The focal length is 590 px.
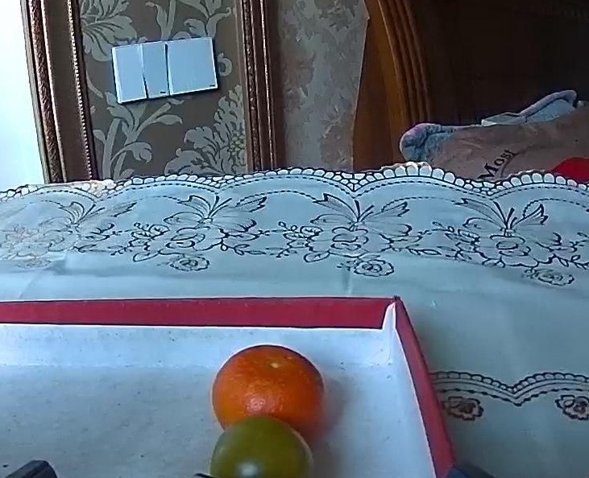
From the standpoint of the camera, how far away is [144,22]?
879mm

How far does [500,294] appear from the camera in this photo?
0.343 meters

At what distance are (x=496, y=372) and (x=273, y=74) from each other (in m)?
0.885

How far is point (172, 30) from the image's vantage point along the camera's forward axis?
0.913 meters

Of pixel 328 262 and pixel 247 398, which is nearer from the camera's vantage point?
pixel 247 398

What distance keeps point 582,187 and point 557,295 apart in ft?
0.751

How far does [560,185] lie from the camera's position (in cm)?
52.7

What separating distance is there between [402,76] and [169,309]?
956 millimetres

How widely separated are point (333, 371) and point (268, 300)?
0.044 m

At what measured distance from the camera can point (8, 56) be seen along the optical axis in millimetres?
783

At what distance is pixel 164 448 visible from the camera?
0.728 ft

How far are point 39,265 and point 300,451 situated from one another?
302mm

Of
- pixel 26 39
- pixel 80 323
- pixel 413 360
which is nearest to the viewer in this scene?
pixel 413 360

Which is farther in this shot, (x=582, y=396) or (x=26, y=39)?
(x=26, y=39)

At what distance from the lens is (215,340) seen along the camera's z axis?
27.3 centimetres

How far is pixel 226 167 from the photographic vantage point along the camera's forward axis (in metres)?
1.041

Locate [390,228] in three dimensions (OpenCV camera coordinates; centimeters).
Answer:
(7.3, -0.8, 45.6)

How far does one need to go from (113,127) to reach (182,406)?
2.387 feet

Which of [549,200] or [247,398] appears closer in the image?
[247,398]

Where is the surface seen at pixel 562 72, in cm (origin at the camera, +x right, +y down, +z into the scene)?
(75.1, -48.6, 152.9)

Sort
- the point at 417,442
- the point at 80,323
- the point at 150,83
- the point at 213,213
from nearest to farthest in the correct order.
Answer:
1. the point at 417,442
2. the point at 80,323
3. the point at 213,213
4. the point at 150,83

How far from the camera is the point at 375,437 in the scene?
0.743 feet

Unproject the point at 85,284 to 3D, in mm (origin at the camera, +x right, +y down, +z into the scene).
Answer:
(-137, 28, 378)
